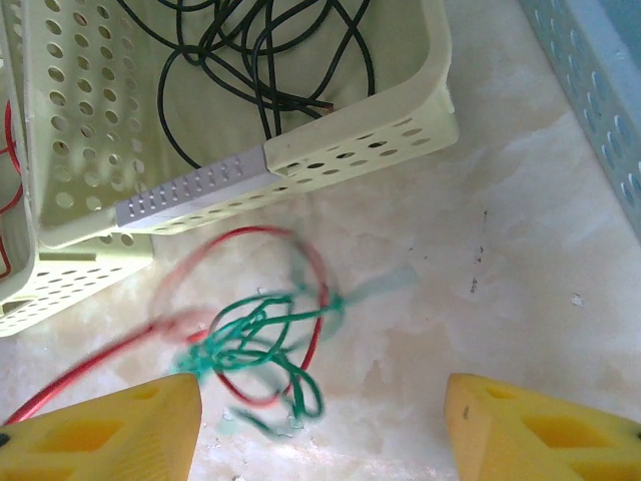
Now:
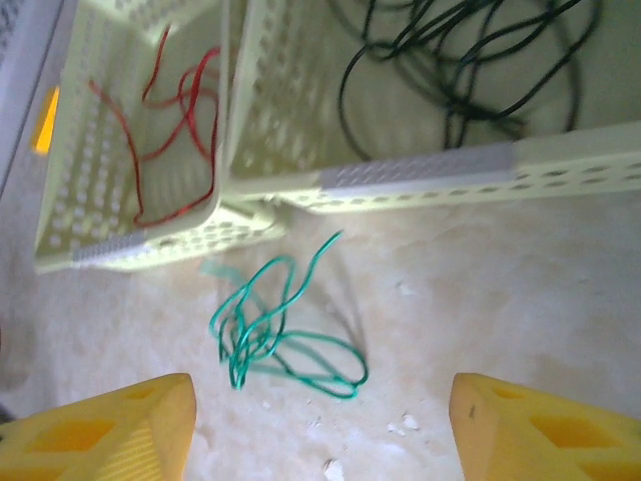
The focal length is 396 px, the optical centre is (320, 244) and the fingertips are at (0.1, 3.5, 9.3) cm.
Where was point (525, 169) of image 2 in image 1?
[281, 169]
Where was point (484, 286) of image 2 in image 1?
[332, 272]
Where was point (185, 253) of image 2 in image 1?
[58, 305]
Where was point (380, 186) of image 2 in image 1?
[167, 211]
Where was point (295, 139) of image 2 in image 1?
[125, 165]
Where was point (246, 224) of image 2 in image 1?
[94, 267]
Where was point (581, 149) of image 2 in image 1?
[320, 139]
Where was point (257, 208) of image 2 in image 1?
[98, 247]
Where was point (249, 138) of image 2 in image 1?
[60, 180]
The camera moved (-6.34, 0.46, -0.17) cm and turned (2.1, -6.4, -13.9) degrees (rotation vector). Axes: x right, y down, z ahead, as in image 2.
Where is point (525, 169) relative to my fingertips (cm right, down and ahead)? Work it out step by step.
Match in image 1: (281, 169)
Lens distortion: small
Without the rotation = (281, 169) rotated by (-2.1, 6.4, 13.9) degrees = (342, 182)
Disparity in x = 342 − 525 = -183 px
Pixels from centre = 342 − 320 = 22 px
Depth = (focal length × move right − pixels from centre × move ahead) ÷ disparity = (396 × (-6.34) − 22 × (-0.17)) ÷ (-183) = (-2510.64 − (-3.74)) ÷ (-183) = -2506.9 ÷ (-183) = 13.7 cm
Right of the camera = (x − centre x) × depth ÷ focal length = (525 − 320) × 13.7 ÷ 396 = 7.1 cm
Down from the camera = (y − centre y) × depth ÷ focal length = (169 − 244) × 13.7 ÷ 396 = -2.6 cm
Offset = (right, down, depth) − fingertips = (7.1, -2.6, 13.7) − (0.1, 3.5, 9.3) = (7.0, -6.1, 4.4) cm
Between the fingers? no
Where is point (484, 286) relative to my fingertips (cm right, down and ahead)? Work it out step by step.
Match in image 1: (332, 272)
Lens distortion: small
Without the rotation = (332, 272) rotated by (-2.1, 6.4, 13.9) degrees = (367, 294)
Disparity in x = 367 − 484 = -117 px
Pixels from centre = 367 − 320 = 47 px
Depth = (focal length × move right − pixels from centre × move ahead) ÷ disparity = (396 × (-6.34) − 47 × (-0.17)) ÷ (-117) = (-2510.64 − (-7.99)) ÷ (-117) = -2502.65 ÷ (-117) = 21.4 cm
Right of the camera = (x − centre x) × depth ÷ focal length = (484 − 320) × 21.4 ÷ 396 = 8.9 cm
Down from the camera = (y − centre y) × depth ÷ focal length = (286 − 244) × 21.4 ÷ 396 = 2.3 cm
Offset = (right, down, depth) − fingertips = (8.9, 2.3, 21.4) − (0.1, 3.5, 9.3) = (8.8, -1.2, 12.1) cm
Between the fingers? no
